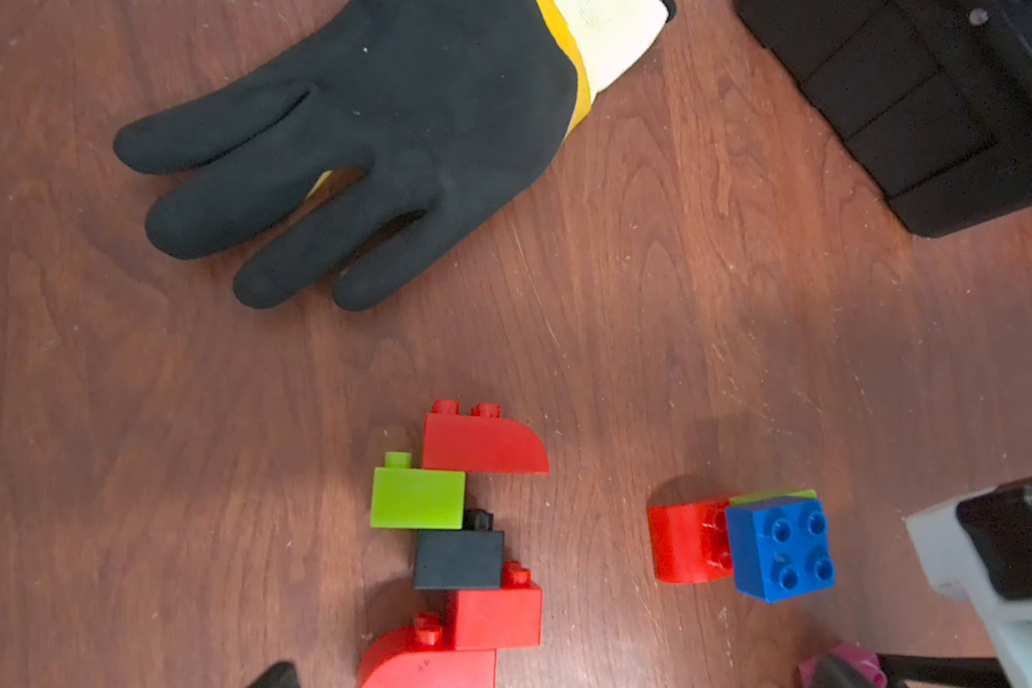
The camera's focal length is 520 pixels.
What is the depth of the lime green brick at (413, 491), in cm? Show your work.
Physical size ≈ 3.1 cm
Edges: (373, 488), (464, 496)
Apparent size = √((464 − 373)² + (496 − 488)²) = 91 px
Distance = focal length × physical size / apparent size = 520 × 3.1 / 91 = 17.7 cm
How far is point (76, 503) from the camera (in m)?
0.178
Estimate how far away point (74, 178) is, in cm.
18.9
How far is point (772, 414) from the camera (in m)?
0.271
